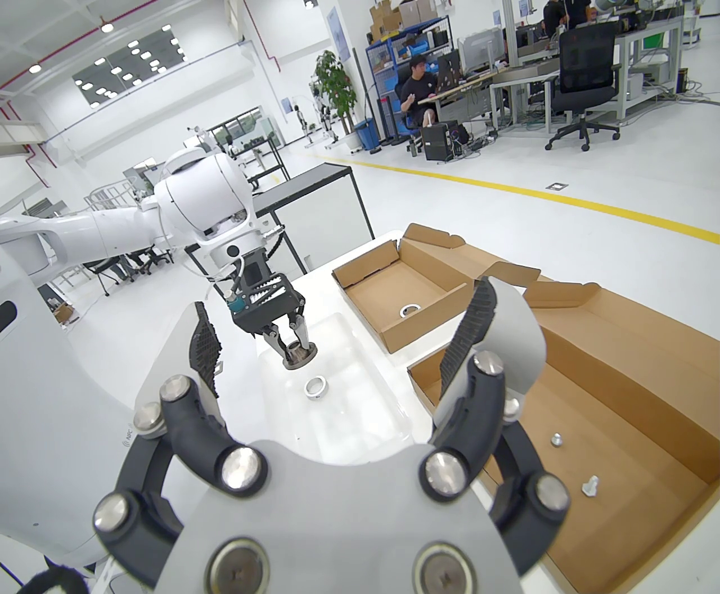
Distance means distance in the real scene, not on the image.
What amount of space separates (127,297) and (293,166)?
3.50 m

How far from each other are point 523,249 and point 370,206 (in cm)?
194.8

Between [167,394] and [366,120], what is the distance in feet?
18.86

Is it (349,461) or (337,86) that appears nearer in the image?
(349,461)

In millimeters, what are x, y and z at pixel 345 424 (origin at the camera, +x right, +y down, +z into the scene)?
(-3, 242, 476)

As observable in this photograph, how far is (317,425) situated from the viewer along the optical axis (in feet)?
1.62

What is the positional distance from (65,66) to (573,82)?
308.41 inches

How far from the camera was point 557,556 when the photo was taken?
25.7 cm

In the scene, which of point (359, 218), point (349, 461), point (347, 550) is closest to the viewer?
point (347, 550)

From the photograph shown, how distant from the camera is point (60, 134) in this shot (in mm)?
4916

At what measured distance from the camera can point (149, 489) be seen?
0.06m

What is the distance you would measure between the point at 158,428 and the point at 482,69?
17.007 ft

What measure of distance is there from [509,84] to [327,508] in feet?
14.74

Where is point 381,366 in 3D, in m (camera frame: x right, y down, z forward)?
(0.068, 0.159, 0.547)

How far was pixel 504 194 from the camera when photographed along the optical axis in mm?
2347

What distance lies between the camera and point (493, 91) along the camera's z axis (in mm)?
3405

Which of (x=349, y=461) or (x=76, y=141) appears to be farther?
(x=76, y=141)

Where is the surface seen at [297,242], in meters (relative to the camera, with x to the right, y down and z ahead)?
(-0.214, -0.193, 1.152)

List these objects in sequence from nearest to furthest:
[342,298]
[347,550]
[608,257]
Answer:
[347,550] < [342,298] < [608,257]

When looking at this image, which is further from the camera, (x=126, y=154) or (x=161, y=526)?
(x=126, y=154)

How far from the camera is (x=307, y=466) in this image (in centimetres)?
6.0

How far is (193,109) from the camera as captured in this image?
5.44m

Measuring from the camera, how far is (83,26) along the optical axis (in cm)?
396.9
